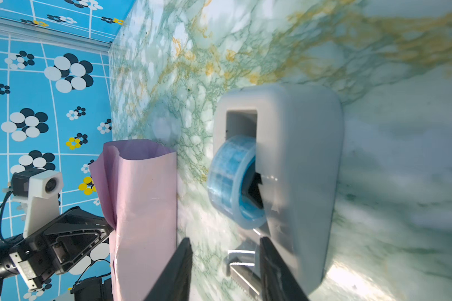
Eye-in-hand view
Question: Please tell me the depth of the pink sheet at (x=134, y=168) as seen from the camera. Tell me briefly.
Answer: About 22.1 centimeters.

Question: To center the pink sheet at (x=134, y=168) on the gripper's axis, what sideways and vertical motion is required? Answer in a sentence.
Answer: Shift 10.5 centimeters left and 3.9 centimeters down.

